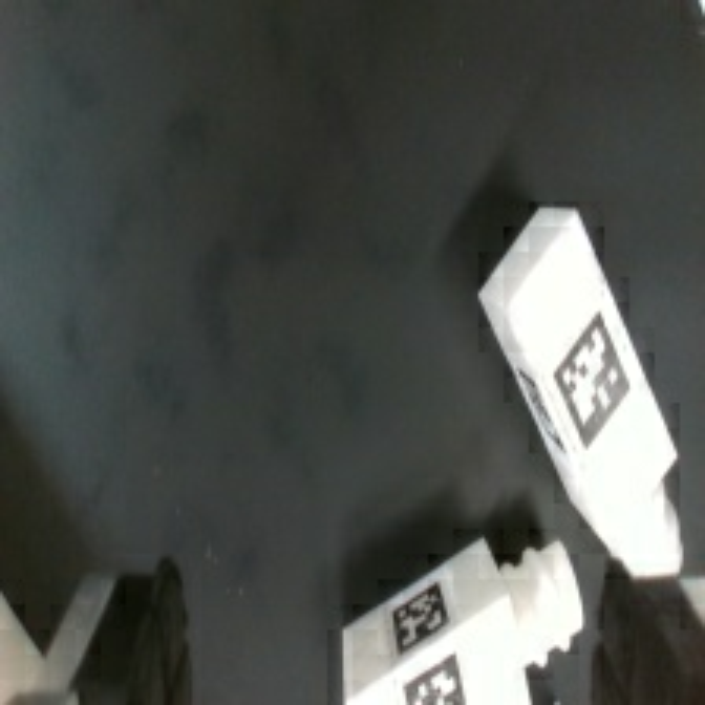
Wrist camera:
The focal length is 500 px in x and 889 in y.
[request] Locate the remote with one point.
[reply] Not in this picture.
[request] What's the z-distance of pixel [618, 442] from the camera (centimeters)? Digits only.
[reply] 17.3
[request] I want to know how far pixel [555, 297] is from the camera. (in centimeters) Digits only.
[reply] 16.7
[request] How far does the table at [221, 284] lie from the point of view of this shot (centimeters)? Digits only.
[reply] 19.2
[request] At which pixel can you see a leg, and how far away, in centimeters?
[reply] [467, 618], 17.9 cm
